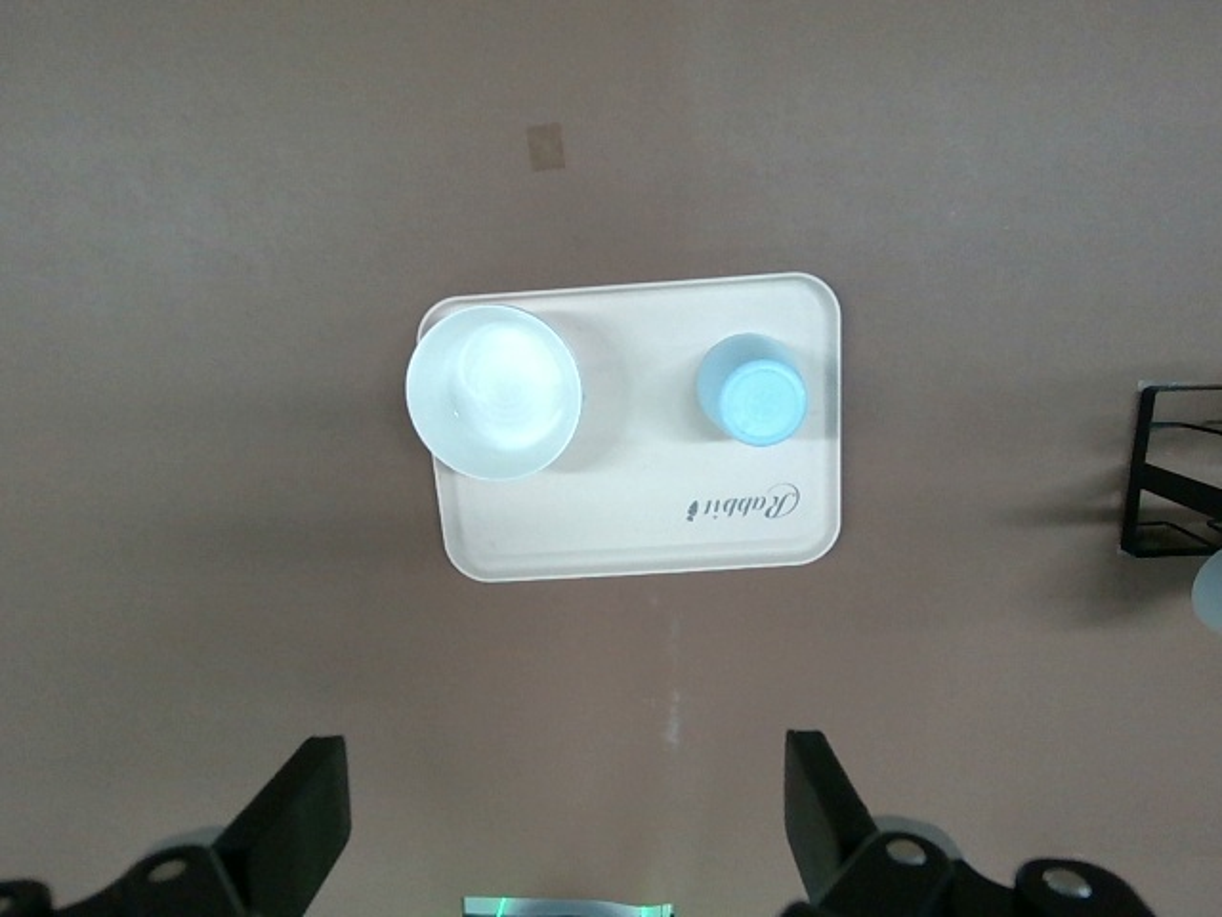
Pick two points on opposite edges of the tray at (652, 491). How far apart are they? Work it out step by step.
Physical size ≈ 22.1 cm
Edge pixels: (627, 284), (647, 572)
Size in pixels = √((647 − 627)² + (572 − 284)²) = 289 px
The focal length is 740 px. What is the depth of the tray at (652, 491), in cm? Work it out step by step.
Distance from the camera = focal length × physical size / size in pixels = 740 × 22.1 / 289 = 56.6 cm
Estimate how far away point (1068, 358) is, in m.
0.538
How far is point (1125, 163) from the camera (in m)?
0.505
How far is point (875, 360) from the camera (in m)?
0.543
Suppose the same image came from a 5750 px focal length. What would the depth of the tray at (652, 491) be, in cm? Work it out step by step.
Distance from the camera = focal length × physical size / size in pixels = 5750 × 22.1 / 289 = 439.7 cm
